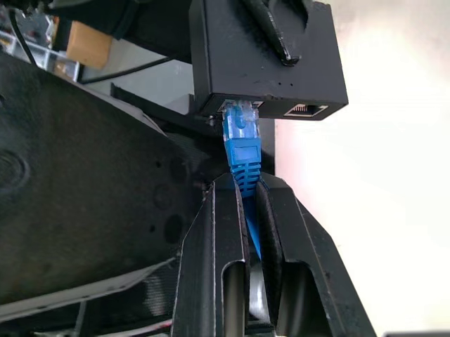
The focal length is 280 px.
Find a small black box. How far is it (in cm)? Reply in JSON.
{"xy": [236, 63], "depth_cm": 8.7}
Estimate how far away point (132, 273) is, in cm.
24.1
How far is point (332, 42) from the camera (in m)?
0.098
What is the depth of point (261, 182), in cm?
9.2
